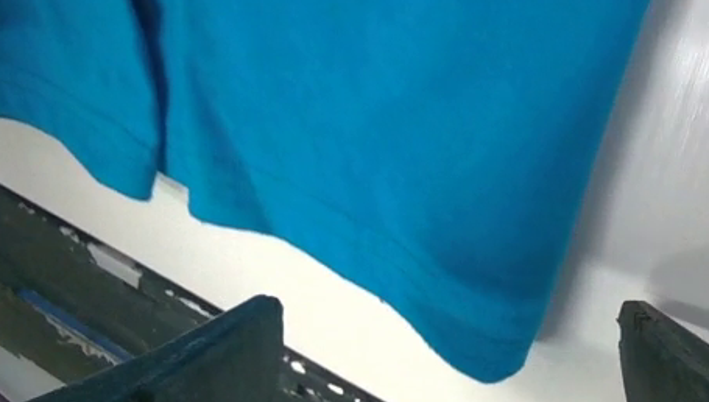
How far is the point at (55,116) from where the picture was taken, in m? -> 0.253 m
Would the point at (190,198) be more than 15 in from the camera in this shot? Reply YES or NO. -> NO
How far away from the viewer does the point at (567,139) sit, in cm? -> 13.3 cm
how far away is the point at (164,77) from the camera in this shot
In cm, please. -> 21.2 cm
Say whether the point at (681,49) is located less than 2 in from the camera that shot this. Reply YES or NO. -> NO
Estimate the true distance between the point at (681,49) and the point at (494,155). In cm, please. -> 4.4 cm
